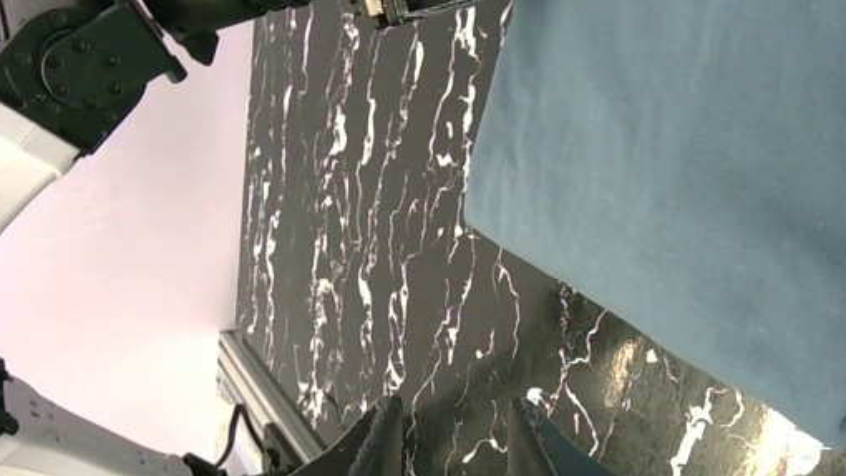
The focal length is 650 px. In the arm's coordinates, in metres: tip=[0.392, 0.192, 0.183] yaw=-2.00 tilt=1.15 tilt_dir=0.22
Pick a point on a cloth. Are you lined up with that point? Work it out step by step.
Cloth: pixel (732, 140)
Going straight down, the gripper lands at: (761, 364)
Offset right in the image ≈ -0.012 m
Offset up in the image ≈ 0.081 m
Image right, in the arm's axes = (cos(yaw), sin(yaw)) = (cos(-2.00), sin(-2.00)) = (-0.416, -0.909)
Image up, in the arm's axes = (-sin(yaw), cos(yaw)) = (0.909, -0.416)
Move = offset right * image right + offset up * image up = -0.012 * (-0.416, -0.909) + 0.081 * (0.909, -0.416) = (0.079, -0.023) m
New position = tip + move = (0.392, 0.192) + (0.079, -0.023) = (0.471, 0.169) m
Distance to move = sqrt(0.079^2 + (-0.023)^2) = 0.082 m
Lined up (within 0.02 m)? 0.082 >= 0.02, so no
